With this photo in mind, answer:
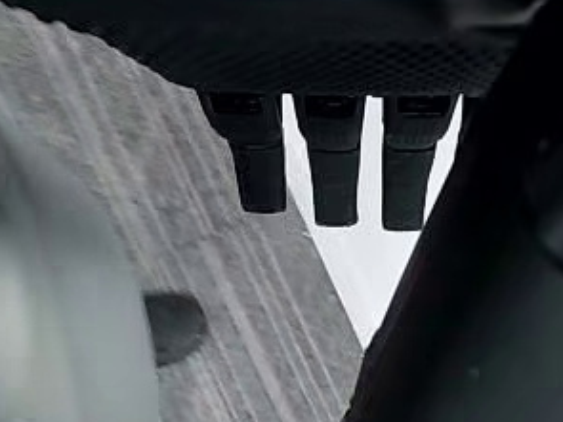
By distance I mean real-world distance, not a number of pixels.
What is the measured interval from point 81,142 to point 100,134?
20 millimetres

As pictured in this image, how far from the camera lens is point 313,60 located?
0.077 metres

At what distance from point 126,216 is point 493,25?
57.7 cm

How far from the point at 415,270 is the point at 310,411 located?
0.559 m

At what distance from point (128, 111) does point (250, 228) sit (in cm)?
17.1

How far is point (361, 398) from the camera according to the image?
0.230 ft

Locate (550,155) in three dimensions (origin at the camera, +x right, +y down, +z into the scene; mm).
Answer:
(23, -5, 46)

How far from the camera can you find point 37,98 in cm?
62.4

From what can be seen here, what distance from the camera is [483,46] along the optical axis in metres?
0.066

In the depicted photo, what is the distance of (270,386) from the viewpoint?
583 millimetres

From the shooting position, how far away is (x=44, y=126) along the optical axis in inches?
24.36

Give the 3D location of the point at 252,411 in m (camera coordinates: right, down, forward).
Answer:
(-0.029, 0.203, 0.575)

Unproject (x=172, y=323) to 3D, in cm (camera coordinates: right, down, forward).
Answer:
(-10.5, 11.1, 57.8)

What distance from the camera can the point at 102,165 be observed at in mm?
616

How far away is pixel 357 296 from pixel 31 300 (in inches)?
17.32

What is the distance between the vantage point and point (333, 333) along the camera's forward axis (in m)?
0.604

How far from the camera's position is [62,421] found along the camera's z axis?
5.07 inches

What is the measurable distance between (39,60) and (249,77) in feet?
1.997
